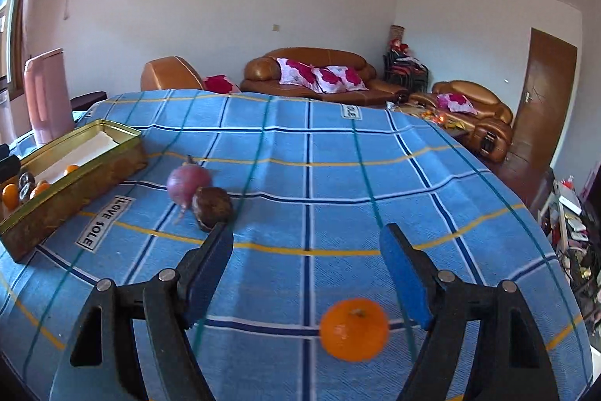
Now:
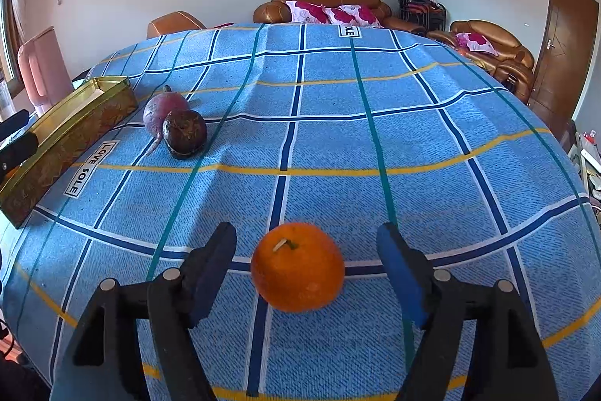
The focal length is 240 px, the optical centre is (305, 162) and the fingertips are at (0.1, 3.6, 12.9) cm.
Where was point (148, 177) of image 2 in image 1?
[176, 246]
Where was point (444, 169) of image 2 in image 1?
[436, 247]
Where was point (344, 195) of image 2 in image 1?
[359, 272]
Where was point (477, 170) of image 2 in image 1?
[463, 246]
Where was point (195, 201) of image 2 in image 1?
[234, 276]
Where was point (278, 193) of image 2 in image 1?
[306, 271]
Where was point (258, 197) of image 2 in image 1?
[289, 274]
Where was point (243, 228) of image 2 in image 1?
[280, 300]
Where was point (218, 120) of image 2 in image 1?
[238, 196]
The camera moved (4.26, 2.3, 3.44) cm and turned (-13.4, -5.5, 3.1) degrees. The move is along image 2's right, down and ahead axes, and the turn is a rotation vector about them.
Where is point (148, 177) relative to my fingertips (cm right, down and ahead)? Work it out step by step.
Match in image 1: (176, 246)
Lens distortion: too large to triangulate
Estimated depth: about 18.1 cm
Right of the camera: about -14.0 cm
Down from the camera: about 1.3 cm
Offset = (right, down, depth) - fingertips = (-14.0, 1.3, 18.1) - (0.1, 3.6, 12.9) = (-14.1, -2.3, 5.2) cm
Between the fingers? no
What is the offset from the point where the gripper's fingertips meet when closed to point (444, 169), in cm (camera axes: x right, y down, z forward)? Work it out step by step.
Match in image 1: (436, 247)
Lens distortion: too large to triangulate
Estimated depth: about 16.7 cm
Right of the camera: about 11.0 cm
Down from the camera: about 0.5 cm
Offset = (right, down, depth) - fingertips = (11.0, 0.5, 16.7) - (0.1, 3.6, 12.9) = (10.9, -3.1, 3.8) cm
Between the fingers? no
